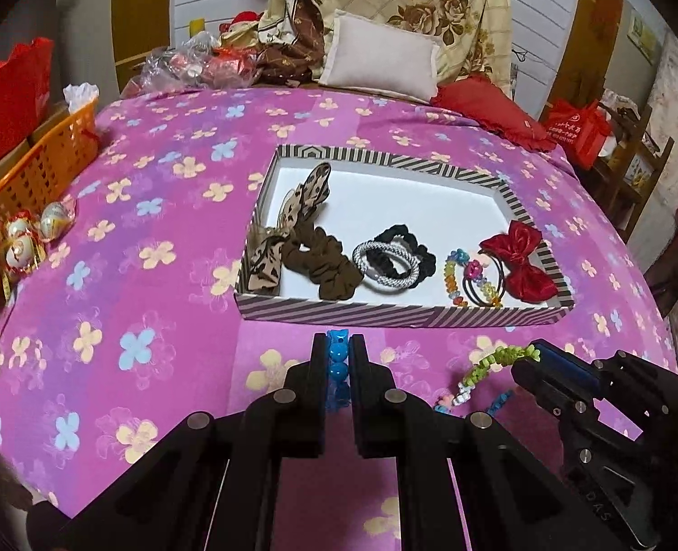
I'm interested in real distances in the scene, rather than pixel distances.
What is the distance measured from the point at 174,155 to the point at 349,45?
77.8cm

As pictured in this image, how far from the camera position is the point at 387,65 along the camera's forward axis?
2.421 feet

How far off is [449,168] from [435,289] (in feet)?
0.645

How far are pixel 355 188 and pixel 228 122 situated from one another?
0.311 meters

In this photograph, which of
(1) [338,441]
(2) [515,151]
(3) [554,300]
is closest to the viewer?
(1) [338,441]

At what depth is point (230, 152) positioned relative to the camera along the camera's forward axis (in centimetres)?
35.7

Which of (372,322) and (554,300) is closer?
(372,322)

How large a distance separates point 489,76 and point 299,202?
1108mm

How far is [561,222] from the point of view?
397mm

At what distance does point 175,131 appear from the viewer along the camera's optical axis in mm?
413

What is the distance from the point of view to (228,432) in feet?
0.219

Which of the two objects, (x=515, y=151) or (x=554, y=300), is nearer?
(x=554, y=300)

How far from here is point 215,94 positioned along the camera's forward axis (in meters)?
0.566

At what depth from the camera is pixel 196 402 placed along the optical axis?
0.547 feet

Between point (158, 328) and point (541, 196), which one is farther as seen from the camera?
point (541, 196)

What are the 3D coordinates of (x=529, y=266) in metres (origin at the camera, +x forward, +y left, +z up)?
(0.267, -0.218, 0.011)

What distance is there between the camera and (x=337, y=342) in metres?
0.126

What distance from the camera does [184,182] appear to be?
31.5 cm

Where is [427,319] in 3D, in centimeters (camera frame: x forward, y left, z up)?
(21.3, -7.0, -3.5)

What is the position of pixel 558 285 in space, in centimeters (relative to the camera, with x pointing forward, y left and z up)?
(24.6, -25.1, -1.1)

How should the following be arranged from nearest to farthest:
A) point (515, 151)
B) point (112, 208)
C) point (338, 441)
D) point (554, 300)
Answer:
point (338, 441) < point (554, 300) < point (112, 208) < point (515, 151)

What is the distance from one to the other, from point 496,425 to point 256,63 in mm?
1030

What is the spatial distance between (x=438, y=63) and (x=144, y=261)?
1.173m
